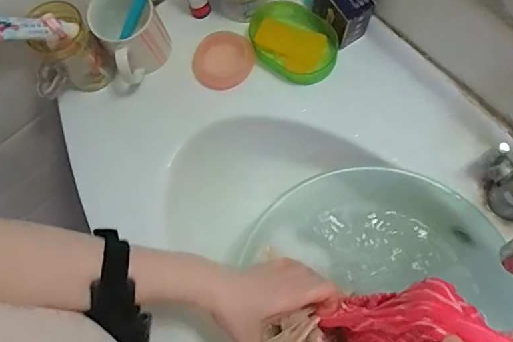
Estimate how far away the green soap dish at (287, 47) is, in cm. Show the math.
Endpoints: (249, 39), (337, 39)
Physical size ≈ 11.7 cm
Size in the image = 337 − 249 = 88 px
Focal length ≈ 460 px
Depth = focal length × physical size / size in the image = 460 × 11.7 / 88 = 61.2 cm
